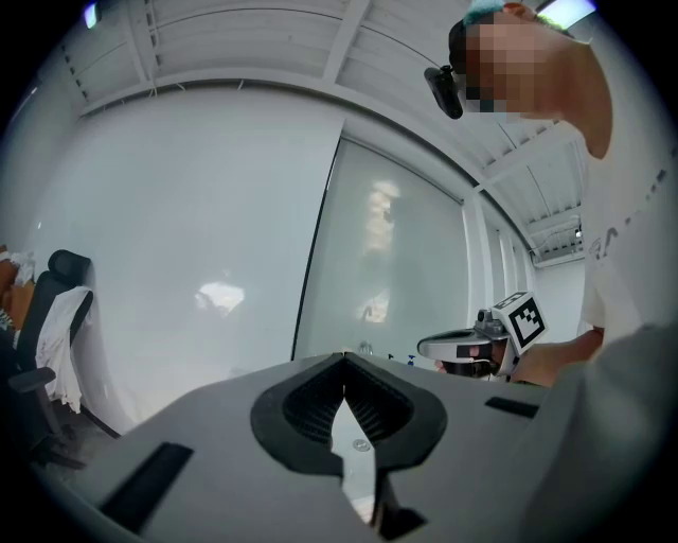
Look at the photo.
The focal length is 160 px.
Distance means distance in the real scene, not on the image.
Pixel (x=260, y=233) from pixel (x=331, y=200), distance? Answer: approx 0.533 meters
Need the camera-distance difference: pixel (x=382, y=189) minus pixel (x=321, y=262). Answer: by 0.245 meters
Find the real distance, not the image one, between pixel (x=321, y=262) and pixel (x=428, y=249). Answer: It's about 0.872 meters.
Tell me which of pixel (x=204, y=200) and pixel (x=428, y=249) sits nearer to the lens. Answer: That would be pixel (x=204, y=200).
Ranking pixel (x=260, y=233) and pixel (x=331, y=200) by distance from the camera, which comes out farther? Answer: Probably pixel (x=331, y=200).
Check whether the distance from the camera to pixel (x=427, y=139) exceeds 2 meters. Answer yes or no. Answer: No.
